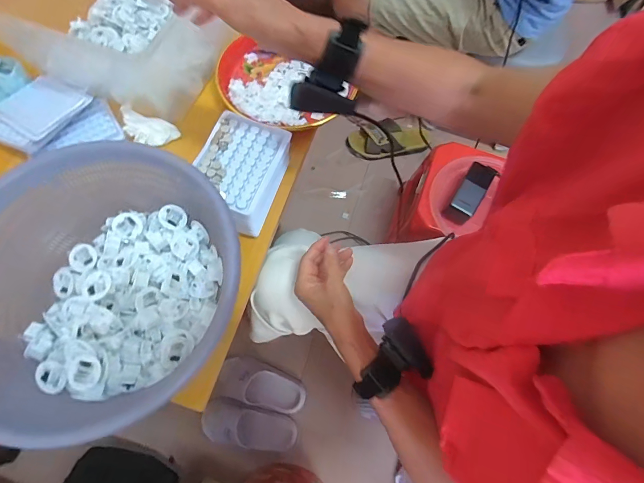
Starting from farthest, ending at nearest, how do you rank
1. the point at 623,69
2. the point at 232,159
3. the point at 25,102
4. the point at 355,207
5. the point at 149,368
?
the point at 355,207 → the point at 25,102 → the point at 232,159 → the point at 149,368 → the point at 623,69

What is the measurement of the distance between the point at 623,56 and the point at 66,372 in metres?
0.49

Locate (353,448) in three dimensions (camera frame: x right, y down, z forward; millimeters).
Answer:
(82, 540, 888)

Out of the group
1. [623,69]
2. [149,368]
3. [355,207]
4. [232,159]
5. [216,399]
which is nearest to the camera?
[623,69]

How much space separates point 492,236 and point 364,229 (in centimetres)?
72.3

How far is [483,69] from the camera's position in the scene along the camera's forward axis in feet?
1.10

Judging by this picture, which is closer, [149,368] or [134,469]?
[149,368]

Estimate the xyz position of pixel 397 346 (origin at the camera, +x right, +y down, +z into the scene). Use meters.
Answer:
(0.087, 0.121, 0.395)

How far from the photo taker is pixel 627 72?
7.52 inches

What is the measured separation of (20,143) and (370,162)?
867 mm

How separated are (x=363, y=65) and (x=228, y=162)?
19.9 cm

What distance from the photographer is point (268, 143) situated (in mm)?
447

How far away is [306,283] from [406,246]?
193 mm

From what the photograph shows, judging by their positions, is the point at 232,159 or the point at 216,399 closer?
the point at 232,159

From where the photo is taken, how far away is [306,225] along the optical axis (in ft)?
3.36

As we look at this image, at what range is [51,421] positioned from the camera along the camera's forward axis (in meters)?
0.30

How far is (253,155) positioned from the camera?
0.44 metres

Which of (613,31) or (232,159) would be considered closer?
(613,31)

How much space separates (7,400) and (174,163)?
270 millimetres

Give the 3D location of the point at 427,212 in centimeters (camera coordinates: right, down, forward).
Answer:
(22.9, -6.4, 73.8)

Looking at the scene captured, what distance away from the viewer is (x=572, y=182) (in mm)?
228

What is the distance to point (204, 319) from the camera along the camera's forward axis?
37.5cm

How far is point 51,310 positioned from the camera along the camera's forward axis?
39.8cm
